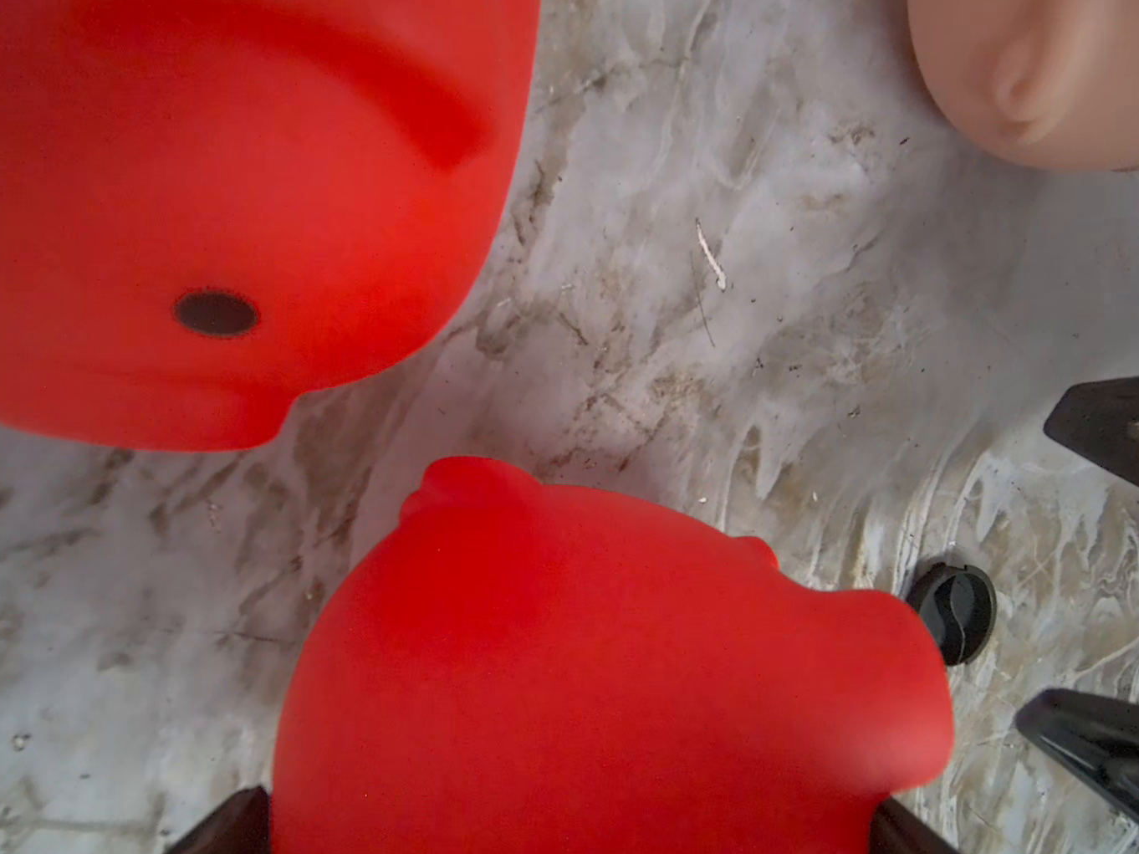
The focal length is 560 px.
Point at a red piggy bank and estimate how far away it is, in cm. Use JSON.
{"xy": [599, 736], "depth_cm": 7.4}
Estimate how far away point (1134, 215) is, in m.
0.202
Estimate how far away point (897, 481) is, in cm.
18.8
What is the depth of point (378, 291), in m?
0.066
